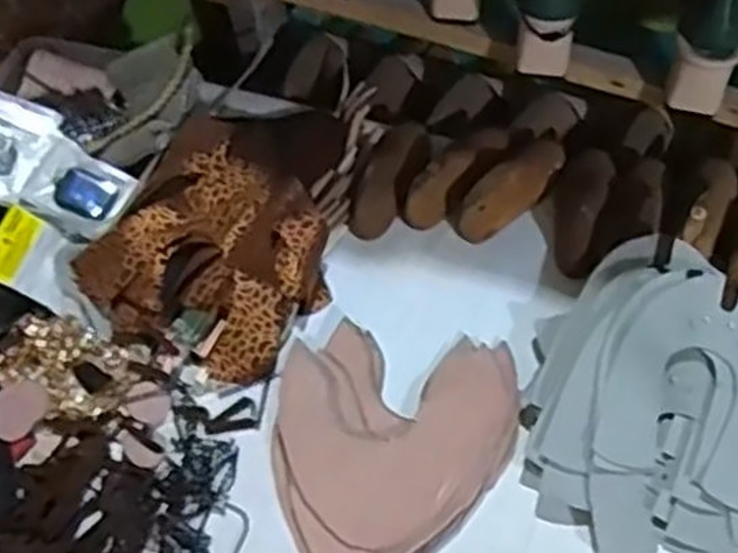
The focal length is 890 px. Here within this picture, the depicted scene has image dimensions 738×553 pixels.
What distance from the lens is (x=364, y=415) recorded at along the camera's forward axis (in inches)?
28.83

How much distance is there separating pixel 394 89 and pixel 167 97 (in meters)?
0.267

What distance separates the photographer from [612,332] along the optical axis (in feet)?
2.290

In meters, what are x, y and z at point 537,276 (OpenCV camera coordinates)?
(0.155, 0.000, 0.808)

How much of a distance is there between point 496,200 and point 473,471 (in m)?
0.254

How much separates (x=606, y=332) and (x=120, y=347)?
1.331 ft

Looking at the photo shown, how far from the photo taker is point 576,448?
2.214 ft

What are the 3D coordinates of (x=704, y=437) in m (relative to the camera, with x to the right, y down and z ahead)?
(0.254, 0.122, 0.659)

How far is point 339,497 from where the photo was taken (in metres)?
0.703

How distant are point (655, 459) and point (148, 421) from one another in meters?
0.413

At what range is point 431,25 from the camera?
839mm

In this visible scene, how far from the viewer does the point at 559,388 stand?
0.701 m

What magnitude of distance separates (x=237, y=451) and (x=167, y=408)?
2.87 inches

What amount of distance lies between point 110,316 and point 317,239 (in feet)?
0.607

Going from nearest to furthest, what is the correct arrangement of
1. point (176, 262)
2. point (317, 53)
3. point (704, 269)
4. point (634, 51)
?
point (704, 269) < point (176, 262) < point (317, 53) < point (634, 51)

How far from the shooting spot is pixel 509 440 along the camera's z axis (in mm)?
716

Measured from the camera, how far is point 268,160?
2.672 ft

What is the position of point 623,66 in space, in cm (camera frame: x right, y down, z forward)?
(23.2, -19.2, 79.3)

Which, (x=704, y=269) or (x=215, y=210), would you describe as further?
(x=215, y=210)

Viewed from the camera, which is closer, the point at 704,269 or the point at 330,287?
the point at 704,269

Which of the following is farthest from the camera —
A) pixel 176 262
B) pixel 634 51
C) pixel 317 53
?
pixel 634 51

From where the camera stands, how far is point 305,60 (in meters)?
1.007

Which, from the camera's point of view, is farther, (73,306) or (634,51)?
(634,51)
